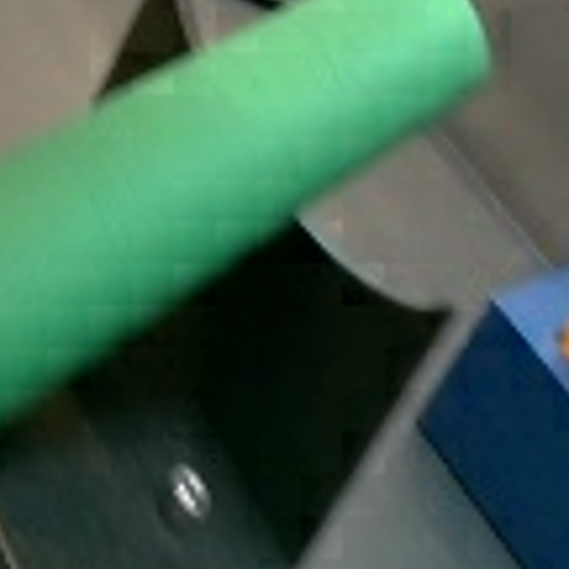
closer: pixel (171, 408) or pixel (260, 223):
pixel (260, 223)
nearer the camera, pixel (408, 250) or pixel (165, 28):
pixel (165, 28)
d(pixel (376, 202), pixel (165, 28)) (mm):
228
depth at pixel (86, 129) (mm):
190
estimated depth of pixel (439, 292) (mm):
427
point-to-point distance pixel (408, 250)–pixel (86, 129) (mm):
270
